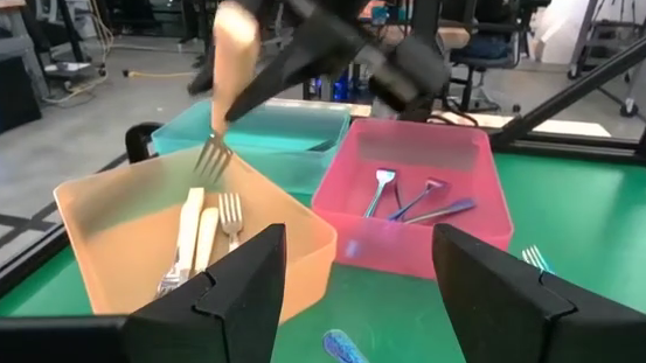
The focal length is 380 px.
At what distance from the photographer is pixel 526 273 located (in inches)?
2.89

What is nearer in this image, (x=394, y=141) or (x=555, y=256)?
(x=555, y=256)

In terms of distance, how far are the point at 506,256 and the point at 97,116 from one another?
11.240 ft

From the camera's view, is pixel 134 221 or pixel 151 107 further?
pixel 151 107

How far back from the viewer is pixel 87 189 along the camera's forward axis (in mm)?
394

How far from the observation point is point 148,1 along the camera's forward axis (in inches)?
184.13

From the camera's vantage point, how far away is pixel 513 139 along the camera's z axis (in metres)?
0.60

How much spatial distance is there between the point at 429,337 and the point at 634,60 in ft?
1.63

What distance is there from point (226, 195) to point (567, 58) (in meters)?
4.62

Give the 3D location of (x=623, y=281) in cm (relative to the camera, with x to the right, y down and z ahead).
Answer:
(29.4, 9.9, 36.7)

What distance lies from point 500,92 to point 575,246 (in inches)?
127.01

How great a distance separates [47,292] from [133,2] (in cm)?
538.0

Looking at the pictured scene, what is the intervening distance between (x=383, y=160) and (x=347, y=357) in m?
0.34

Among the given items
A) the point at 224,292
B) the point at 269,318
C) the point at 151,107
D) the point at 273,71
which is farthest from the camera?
the point at 151,107

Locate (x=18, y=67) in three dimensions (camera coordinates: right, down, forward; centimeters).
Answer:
(-216.8, -81.4, 266.1)

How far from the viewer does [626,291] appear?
356 mm

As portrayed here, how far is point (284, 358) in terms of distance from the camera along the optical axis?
296 millimetres

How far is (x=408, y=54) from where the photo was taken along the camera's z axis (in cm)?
21.4

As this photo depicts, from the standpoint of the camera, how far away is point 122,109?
10.179ft

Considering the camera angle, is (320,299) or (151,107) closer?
(320,299)

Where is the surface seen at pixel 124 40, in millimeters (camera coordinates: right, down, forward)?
(-2628, -1872, 4956)

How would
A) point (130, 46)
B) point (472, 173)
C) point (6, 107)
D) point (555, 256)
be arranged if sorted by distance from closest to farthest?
point (555, 256)
point (472, 173)
point (6, 107)
point (130, 46)

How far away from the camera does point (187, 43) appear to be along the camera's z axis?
4887 millimetres
